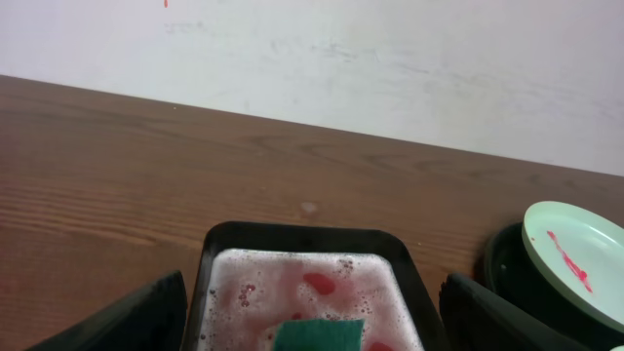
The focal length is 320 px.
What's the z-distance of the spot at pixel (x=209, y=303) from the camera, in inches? I'd estimate 9.9 in.
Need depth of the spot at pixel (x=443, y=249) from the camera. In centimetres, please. Roughly 38.2 cm from the viewpoint.
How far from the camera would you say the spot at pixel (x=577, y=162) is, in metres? Approximately 0.693 m.
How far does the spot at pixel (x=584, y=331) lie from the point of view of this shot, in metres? Estimated at 0.307 m.
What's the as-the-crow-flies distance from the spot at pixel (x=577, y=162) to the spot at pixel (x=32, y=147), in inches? My estimate is 38.7 in.
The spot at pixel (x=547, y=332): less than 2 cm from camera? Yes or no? No.
